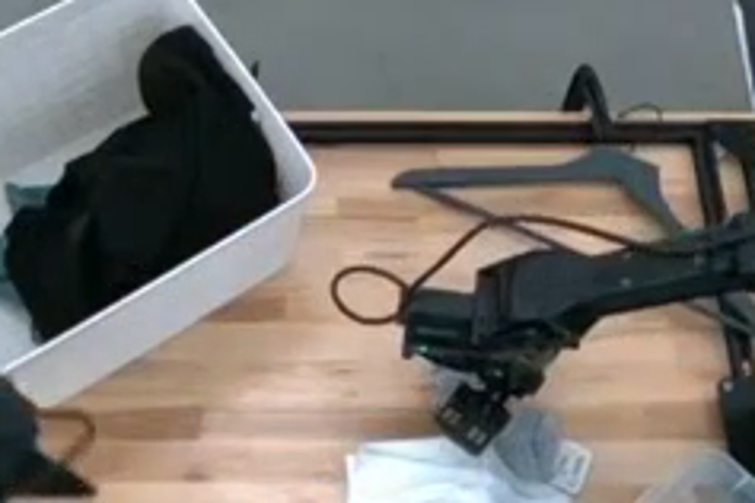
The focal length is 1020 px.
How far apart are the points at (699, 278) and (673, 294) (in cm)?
3.1
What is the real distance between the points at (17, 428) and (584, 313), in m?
0.432
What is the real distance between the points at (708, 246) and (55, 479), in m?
0.505
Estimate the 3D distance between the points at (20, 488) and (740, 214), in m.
0.558
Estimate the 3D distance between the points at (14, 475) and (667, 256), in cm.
50.6
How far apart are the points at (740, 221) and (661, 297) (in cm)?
8.4
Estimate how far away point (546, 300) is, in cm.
79.3
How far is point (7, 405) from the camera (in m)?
0.666
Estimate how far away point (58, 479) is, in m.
0.761
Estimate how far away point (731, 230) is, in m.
0.711
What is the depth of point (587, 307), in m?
0.790
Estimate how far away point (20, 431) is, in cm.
66.2
